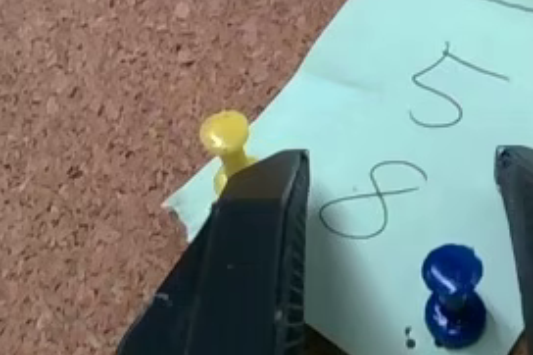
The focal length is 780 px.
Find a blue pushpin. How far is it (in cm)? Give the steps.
Location: (453, 291)
Endpoints: (450, 243), (459, 349)
Apparent size = sqrt((459 - 450)**2 + (349 - 243)**2) = 106 px
Actual size ~ 1.3 cm
Distance = focal length * actual size / apparent size = 780 * 1.3 / 106 = 9.6 cm
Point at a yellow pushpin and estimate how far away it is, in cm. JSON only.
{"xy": [224, 140], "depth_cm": 10.0}
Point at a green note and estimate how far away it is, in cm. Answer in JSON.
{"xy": [494, 75], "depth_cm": 12.3}
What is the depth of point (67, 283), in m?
0.104
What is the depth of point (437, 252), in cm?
9.2
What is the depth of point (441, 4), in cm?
13.4
